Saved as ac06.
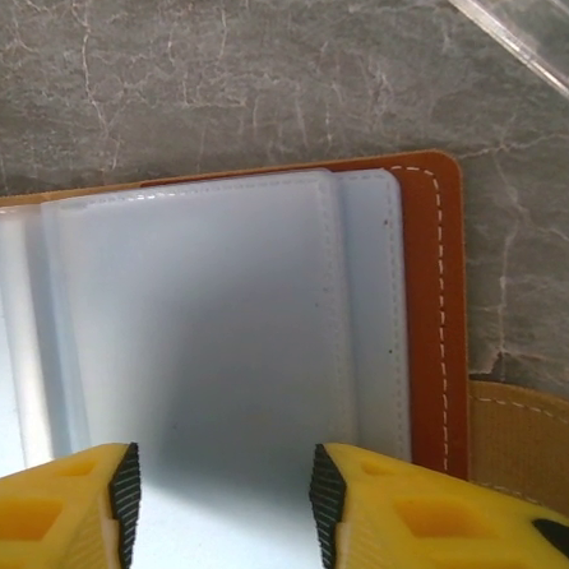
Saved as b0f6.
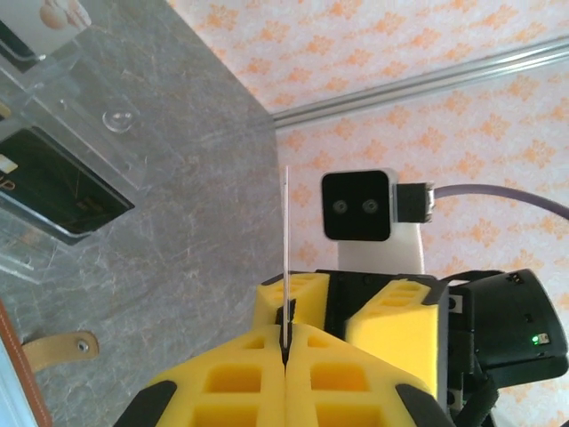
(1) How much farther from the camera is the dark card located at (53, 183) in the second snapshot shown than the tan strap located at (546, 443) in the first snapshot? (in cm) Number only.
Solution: 13.6
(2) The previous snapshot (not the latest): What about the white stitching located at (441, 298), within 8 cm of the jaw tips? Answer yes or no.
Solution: yes
